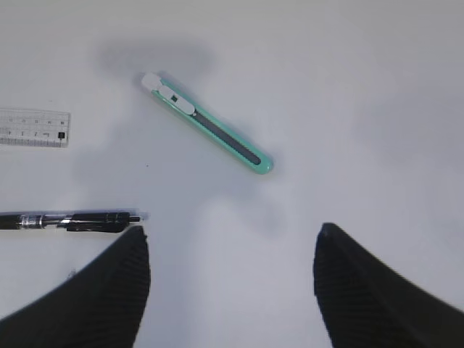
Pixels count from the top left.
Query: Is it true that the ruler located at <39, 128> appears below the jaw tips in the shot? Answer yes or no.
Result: no
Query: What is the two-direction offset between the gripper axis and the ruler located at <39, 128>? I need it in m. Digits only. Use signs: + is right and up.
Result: [-0.155, -0.026]
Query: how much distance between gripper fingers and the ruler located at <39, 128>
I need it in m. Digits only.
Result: 0.244
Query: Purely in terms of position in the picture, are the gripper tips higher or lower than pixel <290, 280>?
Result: higher
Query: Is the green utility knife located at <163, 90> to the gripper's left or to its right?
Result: left
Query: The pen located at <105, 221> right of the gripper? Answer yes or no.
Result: no
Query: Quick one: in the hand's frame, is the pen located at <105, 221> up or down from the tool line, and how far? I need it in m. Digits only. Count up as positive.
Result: -0.086
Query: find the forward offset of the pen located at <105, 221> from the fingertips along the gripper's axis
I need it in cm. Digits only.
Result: 13.8
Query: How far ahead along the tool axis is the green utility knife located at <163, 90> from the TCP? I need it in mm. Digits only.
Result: 190
